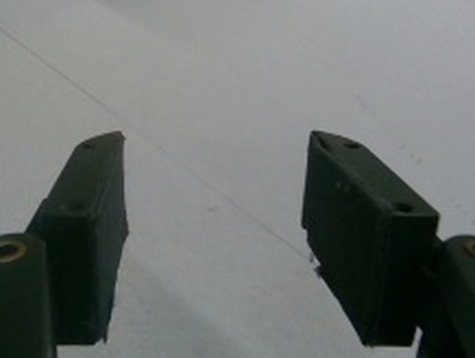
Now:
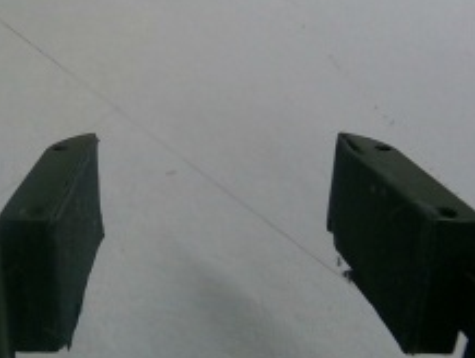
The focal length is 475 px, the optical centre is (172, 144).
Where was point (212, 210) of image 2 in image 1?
[250, 245]
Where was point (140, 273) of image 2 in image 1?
[185, 305]
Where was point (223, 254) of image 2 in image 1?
[262, 287]
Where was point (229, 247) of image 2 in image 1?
[268, 280]
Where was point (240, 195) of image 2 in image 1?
[276, 230]
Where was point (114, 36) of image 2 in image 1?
[151, 77]
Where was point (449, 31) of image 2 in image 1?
[470, 71]
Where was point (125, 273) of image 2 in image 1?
[171, 305]
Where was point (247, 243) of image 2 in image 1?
[285, 276]
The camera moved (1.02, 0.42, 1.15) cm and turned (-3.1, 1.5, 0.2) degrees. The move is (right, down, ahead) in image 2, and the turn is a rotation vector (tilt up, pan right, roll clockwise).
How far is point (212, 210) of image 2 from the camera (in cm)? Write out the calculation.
In image 1: (250, 245)
Lens distortion: small
With the camera's turn undone = (250, 245) rotated by (3.1, -1.5, -0.2) degrees = (237, 218)
Disparity in x = 237 - 212 = 25 px
Pixels from centre = 237 - 172 = 65 px
Depth = (focal length · move right - pixels from centre · move ahead) / disparity = (475 · 1.02 - 65 · 1.15) / 25 = (484.5 - 74.75) / 25 = 409.75 / 25 = 16.4 cm
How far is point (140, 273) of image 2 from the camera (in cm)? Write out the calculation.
In image 1: (185, 305)
Lens distortion: small
With the camera's turn undone = (185, 305) rotated by (3.1, -1.5, -0.2) degrees = (173, 277)
Disparity in x = 173 - 140 = 33 px
Pixels from centre = 173 - 172 = 1 px
Depth = (focal length · move right - pixels from centre · move ahead) / disparity = (475 · 1.02 - 1 · 1.15) / 33 = (484.5 - 1.15) / 33 = 483.35 / 33 = 14.6 cm
